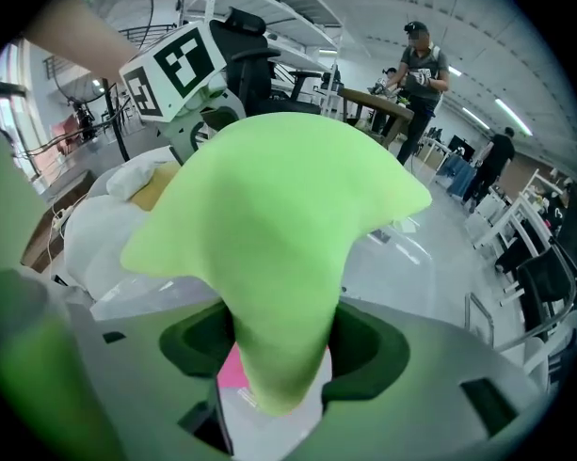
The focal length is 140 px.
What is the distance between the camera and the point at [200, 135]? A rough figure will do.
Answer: 1.07 m
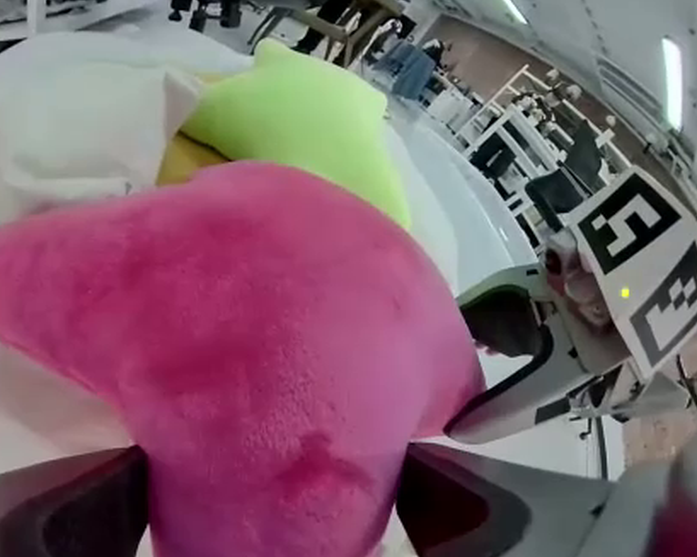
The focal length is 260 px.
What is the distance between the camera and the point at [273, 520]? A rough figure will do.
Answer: 0.05 m
